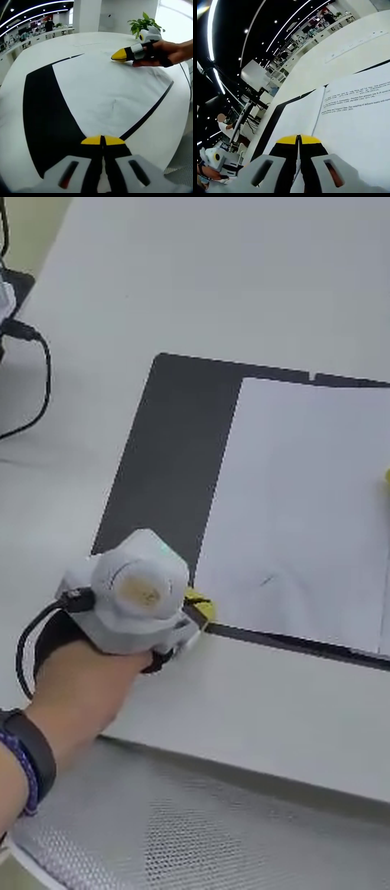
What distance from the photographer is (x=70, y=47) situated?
388 millimetres

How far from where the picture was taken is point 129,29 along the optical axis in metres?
1.927

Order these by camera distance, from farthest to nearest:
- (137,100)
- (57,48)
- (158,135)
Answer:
(57,48), (137,100), (158,135)

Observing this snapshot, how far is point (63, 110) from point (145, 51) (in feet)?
0.829

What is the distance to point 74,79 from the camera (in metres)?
0.205

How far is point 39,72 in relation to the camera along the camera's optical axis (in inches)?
9.24

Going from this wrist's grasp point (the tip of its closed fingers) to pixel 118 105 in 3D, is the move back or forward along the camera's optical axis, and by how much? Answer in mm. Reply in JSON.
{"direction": "forward", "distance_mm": 42}

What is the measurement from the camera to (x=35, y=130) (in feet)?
0.390

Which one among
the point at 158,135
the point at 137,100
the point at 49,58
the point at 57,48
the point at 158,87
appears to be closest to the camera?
the point at 158,135

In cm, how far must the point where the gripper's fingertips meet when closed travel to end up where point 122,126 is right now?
3.6

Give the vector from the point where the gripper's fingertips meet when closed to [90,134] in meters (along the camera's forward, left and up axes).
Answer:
(0.007, 0.021, 0.000)

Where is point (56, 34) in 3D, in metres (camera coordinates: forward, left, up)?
(3.269, 2.202, 3.313)

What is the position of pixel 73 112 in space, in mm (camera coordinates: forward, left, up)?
(147, 42, -28)

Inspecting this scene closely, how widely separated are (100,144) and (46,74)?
0.815ft

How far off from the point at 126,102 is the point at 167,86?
0.584 ft

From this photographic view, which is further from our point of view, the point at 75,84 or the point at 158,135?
the point at 75,84

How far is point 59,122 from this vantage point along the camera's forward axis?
134 millimetres

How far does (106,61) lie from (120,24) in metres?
3.010

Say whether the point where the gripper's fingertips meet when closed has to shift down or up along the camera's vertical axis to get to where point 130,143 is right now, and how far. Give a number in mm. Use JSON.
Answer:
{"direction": "down", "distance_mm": 19}

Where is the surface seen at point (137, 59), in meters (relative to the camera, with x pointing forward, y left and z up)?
(0.212, -0.119, 0.109)

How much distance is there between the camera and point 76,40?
49.8cm

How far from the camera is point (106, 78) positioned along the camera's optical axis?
0.207 metres

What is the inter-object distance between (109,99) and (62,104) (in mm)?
95

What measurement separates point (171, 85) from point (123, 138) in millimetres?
287

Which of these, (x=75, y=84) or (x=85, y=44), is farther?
(x=85, y=44)

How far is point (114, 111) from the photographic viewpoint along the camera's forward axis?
0.149 m

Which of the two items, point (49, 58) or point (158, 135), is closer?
point (158, 135)
